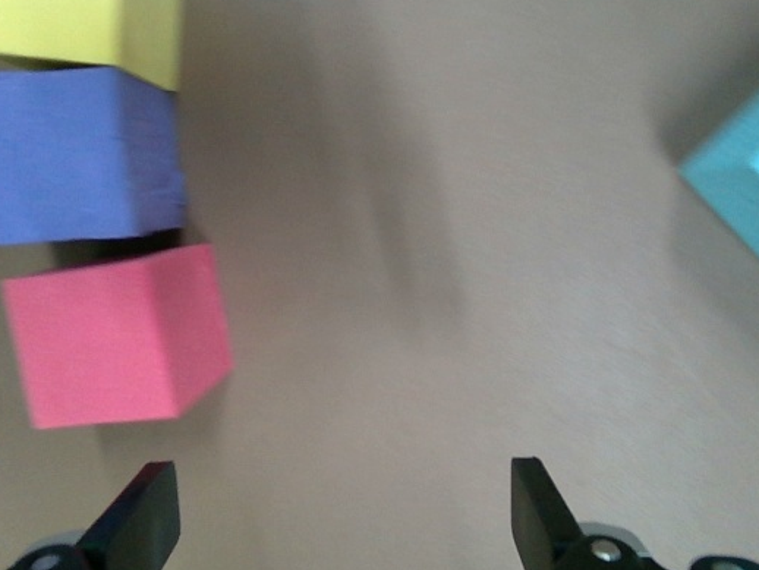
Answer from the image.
**Scrolling through this picture from its lower end, which of the pink block seen at column 120, row 340 or the blue block seen at column 68, row 150 do you come across first?**
the pink block

**If only the gripper can be moved, which way, left or right, should it go in the camera image to line up with the blue block seen at column 68, row 150?**
left

**As the wrist camera sees it, which direction, right or left, brings the gripper toward contact with the pink block seen at column 120, row 340?**
left

